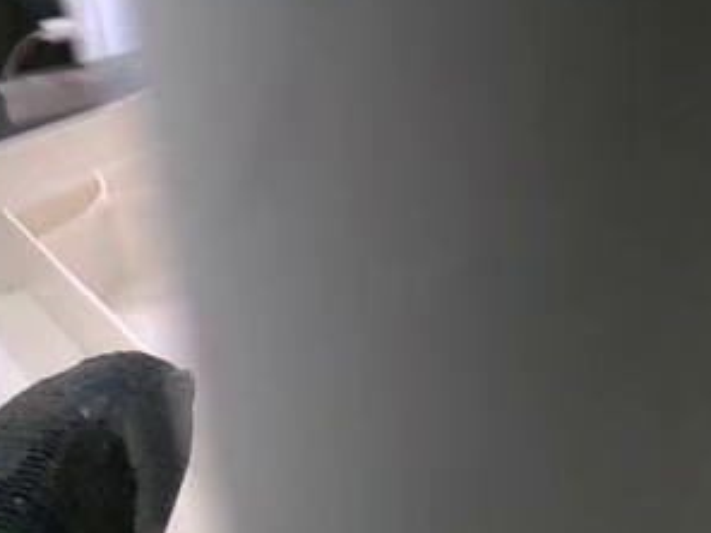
Q1. Tell me the distance between the surface at (313, 54) and the surface at (339, 226). Report lengths in cm.
A1. 0.9 cm.

Q2. what is distance of the surface at (224, 66) to the camera
a: 5.1 cm b: 21.9 cm c: 10.5 cm
A2. a

Q3. Let me know how far beyond the surface at (457, 296) the surface at (49, 414) sits along the viewing direction.
a: 0.3 cm b: 0.6 cm c: 2.6 cm d: 1.3 cm
A3. c

Q4. Judging from the image, how far is the surface at (661, 171) from the surface at (702, 325)? Report lengths in cm.
A4. 0.9 cm.

Q5. How far does the camera sit from the surface at (339, 226)?
a: 2.6 cm b: 5.2 cm c: 1.3 cm
A5. b

Q6. So how far away from us is the surface at (313, 54) in this picture?
a: 2.4 cm b: 4.8 cm c: 6.8 cm d: 3.4 cm
A6. b

